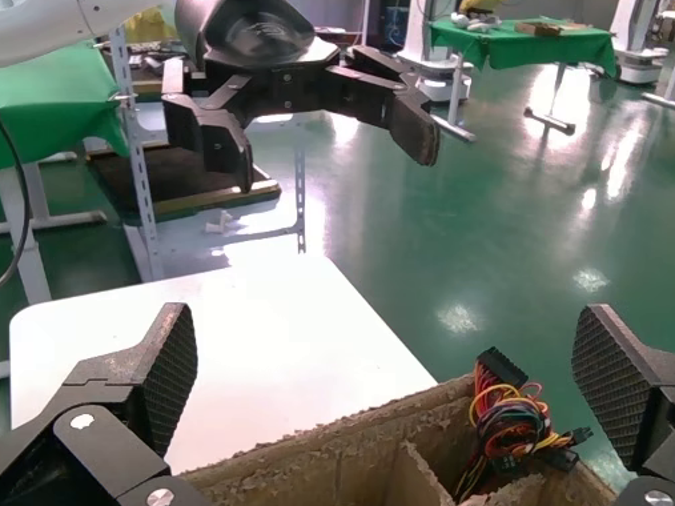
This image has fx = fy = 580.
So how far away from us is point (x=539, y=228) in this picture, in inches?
109.7 inches
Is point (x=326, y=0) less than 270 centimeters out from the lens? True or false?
false
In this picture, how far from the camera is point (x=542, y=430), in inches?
16.9 inches
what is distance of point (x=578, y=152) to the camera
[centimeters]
363.3 centimeters
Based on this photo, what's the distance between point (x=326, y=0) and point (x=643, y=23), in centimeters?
289.9 centimeters
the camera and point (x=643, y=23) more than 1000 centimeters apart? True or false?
false
